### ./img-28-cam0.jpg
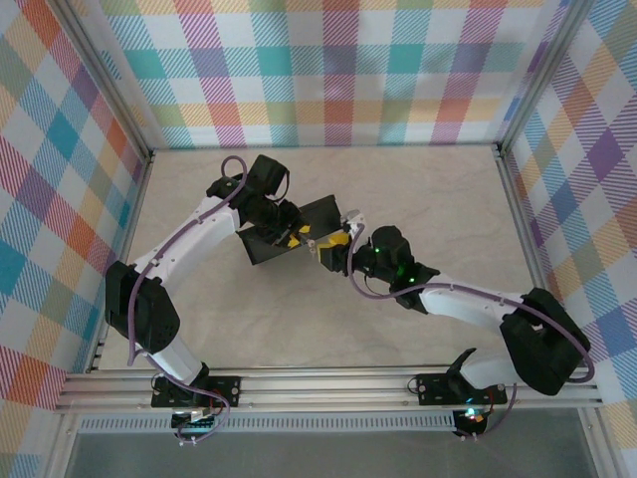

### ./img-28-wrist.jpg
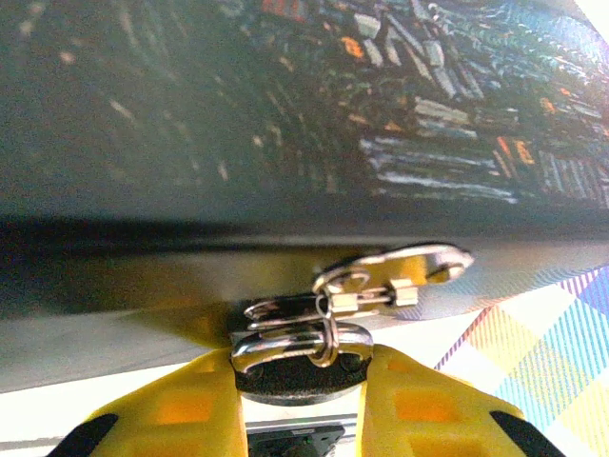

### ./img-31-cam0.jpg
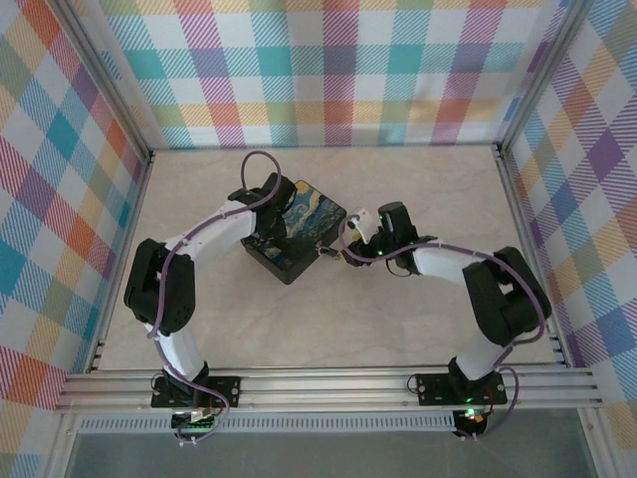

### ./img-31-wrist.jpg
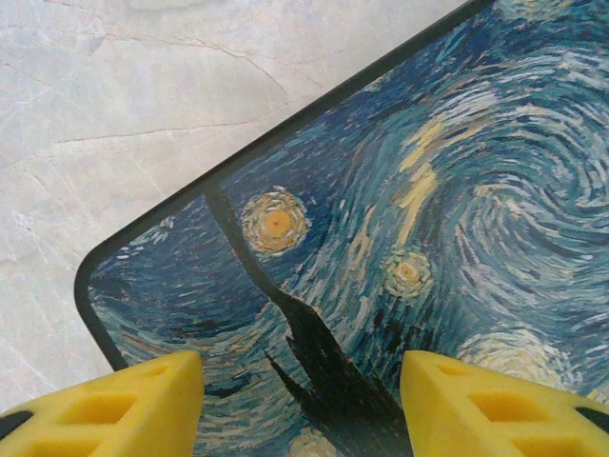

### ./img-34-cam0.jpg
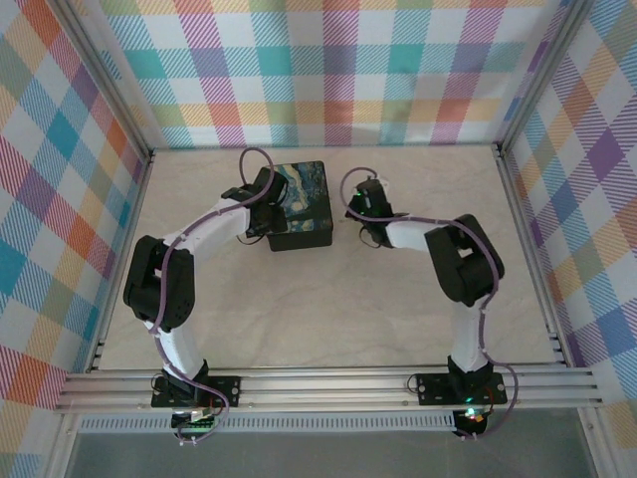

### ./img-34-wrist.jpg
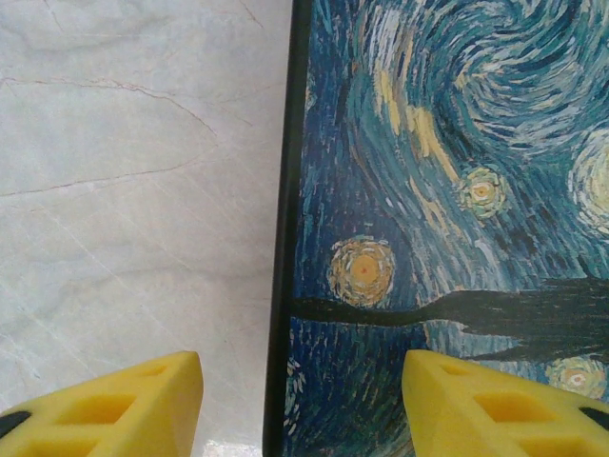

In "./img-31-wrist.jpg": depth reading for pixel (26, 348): 19.0 cm
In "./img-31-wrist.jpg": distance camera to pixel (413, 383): 8.5 cm
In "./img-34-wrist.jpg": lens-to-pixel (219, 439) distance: 17.4 cm
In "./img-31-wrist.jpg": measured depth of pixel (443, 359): 8.3 cm
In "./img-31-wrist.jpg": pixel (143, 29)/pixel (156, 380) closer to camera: pixel (156, 380)
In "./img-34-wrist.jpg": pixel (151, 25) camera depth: 16.8 cm
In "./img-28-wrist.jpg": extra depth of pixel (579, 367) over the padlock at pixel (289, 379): 49.6 cm
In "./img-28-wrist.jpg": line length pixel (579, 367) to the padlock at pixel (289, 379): 68.9 cm
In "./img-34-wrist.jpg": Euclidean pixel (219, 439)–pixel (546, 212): 16.4 cm
